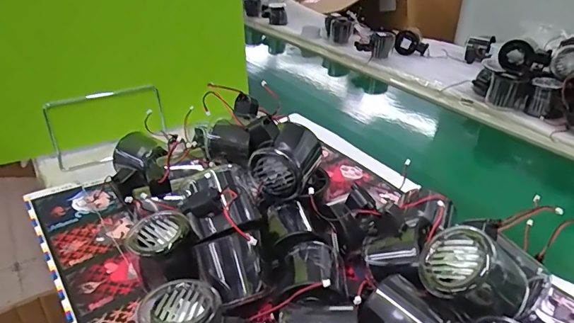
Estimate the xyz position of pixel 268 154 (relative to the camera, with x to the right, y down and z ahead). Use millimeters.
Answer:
(-17, -7, 387)

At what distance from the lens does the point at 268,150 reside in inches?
15.28

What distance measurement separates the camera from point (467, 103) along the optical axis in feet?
2.512

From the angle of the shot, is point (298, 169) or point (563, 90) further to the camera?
point (563, 90)

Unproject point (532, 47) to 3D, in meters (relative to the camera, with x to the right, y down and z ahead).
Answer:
(0.416, -0.193, 0.724)

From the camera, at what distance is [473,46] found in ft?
3.173

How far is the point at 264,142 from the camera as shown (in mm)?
391

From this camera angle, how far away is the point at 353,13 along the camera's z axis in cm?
115.2

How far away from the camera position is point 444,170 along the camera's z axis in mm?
1174

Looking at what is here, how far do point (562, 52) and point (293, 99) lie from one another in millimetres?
612

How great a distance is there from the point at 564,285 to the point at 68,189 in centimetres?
53.3

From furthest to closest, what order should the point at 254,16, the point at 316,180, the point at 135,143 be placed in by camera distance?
the point at 254,16, the point at 135,143, the point at 316,180

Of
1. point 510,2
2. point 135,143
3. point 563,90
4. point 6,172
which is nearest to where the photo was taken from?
point 135,143

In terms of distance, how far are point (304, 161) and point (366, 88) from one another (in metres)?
0.683

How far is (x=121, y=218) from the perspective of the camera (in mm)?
470

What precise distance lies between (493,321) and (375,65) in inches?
28.14

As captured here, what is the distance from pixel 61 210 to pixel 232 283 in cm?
25.2

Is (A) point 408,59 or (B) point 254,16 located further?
(B) point 254,16

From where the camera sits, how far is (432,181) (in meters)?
1.206

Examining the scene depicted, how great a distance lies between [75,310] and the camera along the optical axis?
364 mm

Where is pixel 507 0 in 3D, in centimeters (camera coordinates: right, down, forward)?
(48.7, -35.6, 94.6)
